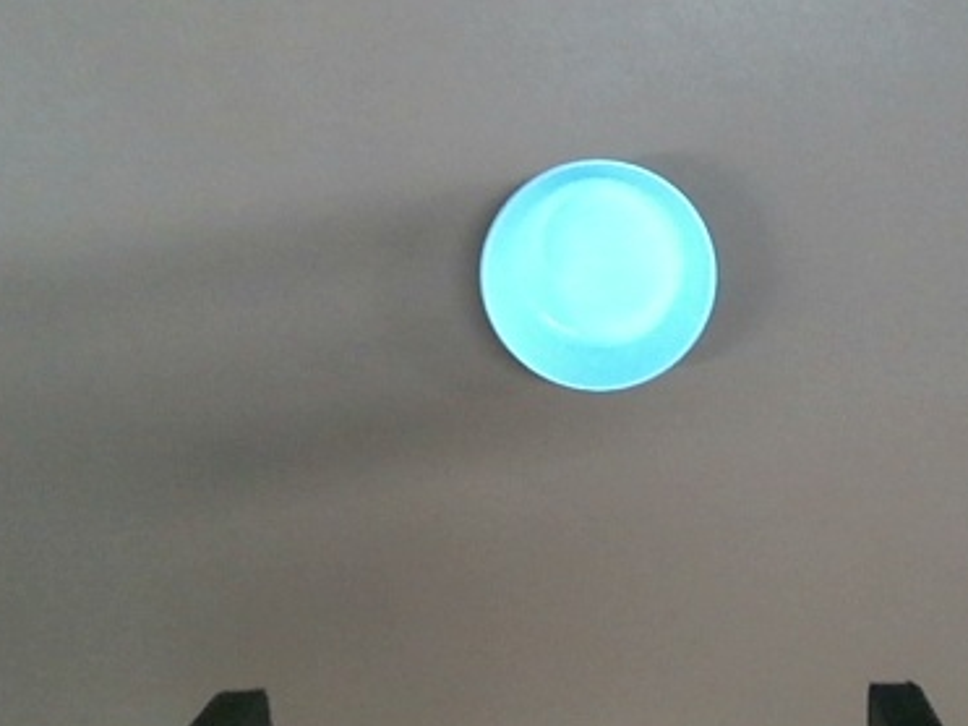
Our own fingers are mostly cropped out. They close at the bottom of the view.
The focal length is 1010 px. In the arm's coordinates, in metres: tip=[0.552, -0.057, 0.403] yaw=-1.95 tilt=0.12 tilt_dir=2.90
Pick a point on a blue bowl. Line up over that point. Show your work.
Blue bowl: at (598, 267)
Spot straight below the gripper: (598, 274)
Offset right in the image ≈ 0.001 m
Offset up in the image ≈ 0.004 m
Image right, in the arm's axes = (cos(yaw), sin(yaw)) = (cos(-1.95), sin(-1.95)) = (-0.370, -0.929)
Image up, in the arm's axes = (-sin(yaw), cos(yaw)) = (0.929, -0.370)
Move = offset right × image right + offset up × image up = 0.001 × (-0.370, -0.929) + 0.004 × (0.929, -0.370) = (0.003, -0.002) m
New position = tip + move = (0.552, -0.057) + (0.003, -0.002) = (0.555, -0.059) m
Length of the move = √(0.003² + (-0.002)²) = 0.004 m
Lined up already (within 0.02 m)? 0.004 < 0.02, so yes
